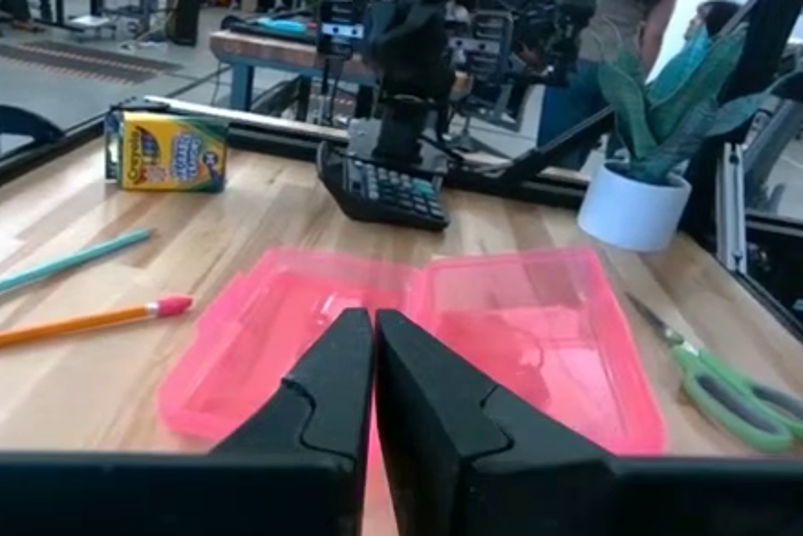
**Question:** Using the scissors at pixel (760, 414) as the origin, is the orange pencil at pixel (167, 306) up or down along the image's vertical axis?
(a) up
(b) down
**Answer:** (a) up

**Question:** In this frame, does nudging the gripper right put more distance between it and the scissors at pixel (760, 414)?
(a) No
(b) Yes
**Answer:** (a) No

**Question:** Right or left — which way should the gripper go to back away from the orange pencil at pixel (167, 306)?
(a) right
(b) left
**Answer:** (a) right

